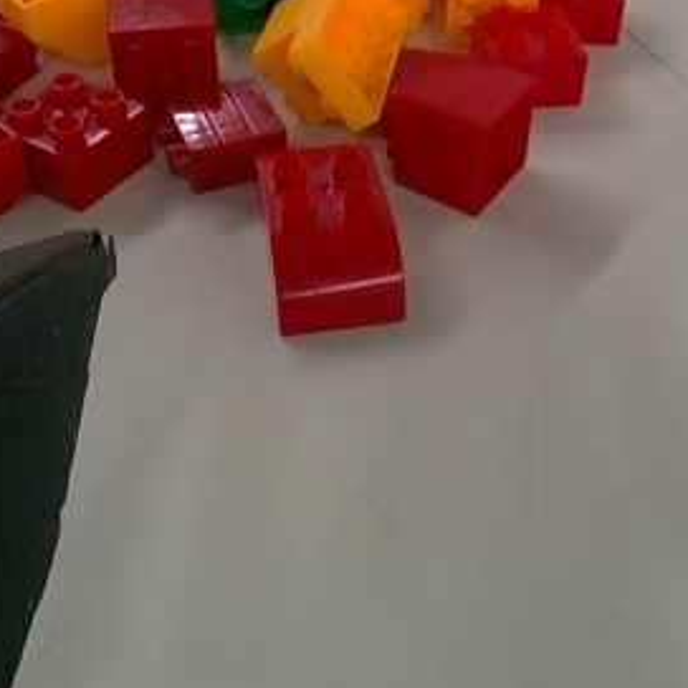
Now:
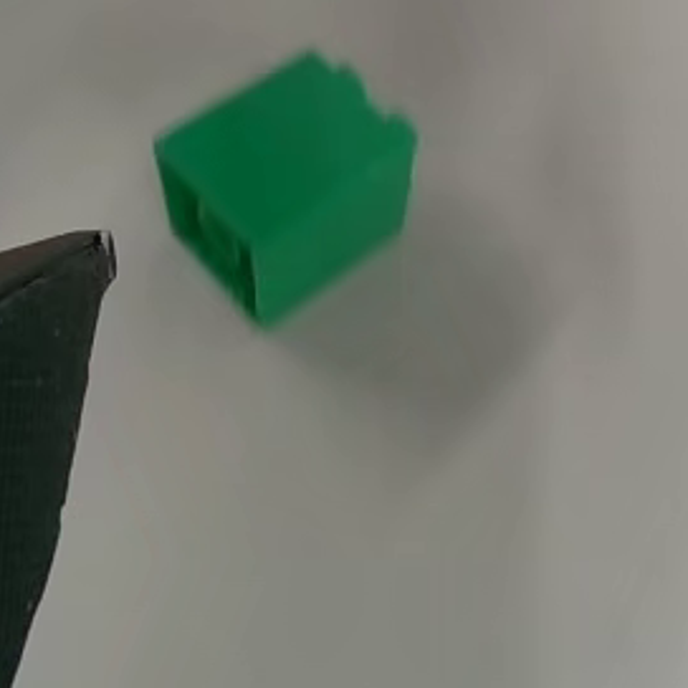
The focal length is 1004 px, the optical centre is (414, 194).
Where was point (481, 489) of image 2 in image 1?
out of view
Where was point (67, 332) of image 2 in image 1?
on the gripper
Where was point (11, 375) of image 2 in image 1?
on the gripper
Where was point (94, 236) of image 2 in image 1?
on the gripper
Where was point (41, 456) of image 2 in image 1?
on the gripper
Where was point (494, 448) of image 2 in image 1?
out of view
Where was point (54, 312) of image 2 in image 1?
on the gripper
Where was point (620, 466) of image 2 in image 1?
out of view
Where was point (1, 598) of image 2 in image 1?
on the gripper
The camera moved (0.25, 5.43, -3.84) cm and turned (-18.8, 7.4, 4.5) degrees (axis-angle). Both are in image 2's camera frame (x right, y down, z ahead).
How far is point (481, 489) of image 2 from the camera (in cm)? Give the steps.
Same point in image 1: out of view, so can't triangulate
Depth by eye ~ 17.7 cm
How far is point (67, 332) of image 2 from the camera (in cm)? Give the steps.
Same point in image 1: it moves with the camera, so can't triangulate
Depth by eye ~ 9.1 cm
